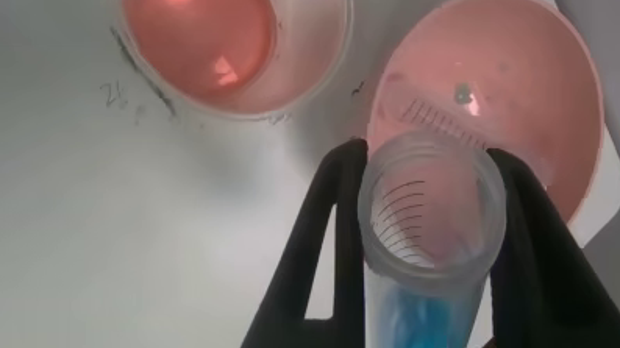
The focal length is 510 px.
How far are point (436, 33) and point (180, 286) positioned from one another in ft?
0.655

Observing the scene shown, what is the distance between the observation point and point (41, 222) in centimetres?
26.5

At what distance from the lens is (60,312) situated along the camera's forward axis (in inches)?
10.81

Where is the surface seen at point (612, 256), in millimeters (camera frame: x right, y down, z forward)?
(298, 81, 460)

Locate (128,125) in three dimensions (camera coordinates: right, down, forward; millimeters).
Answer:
(-90, -24, 270)

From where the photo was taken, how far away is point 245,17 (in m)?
0.274

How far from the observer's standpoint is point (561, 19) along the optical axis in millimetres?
256

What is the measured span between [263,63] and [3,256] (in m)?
0.158

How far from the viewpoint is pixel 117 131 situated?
0.269 m

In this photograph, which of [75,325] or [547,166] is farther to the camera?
[547,166]

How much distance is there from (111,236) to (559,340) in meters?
0.247

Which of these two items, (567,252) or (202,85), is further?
(202,85)

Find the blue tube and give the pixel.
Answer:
(422, 261)

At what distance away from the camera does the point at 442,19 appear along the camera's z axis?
0.252m

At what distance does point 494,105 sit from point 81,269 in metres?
0.256

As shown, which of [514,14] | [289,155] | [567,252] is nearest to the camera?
[567,252]

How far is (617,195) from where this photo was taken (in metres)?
0.393

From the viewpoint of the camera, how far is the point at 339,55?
289mm
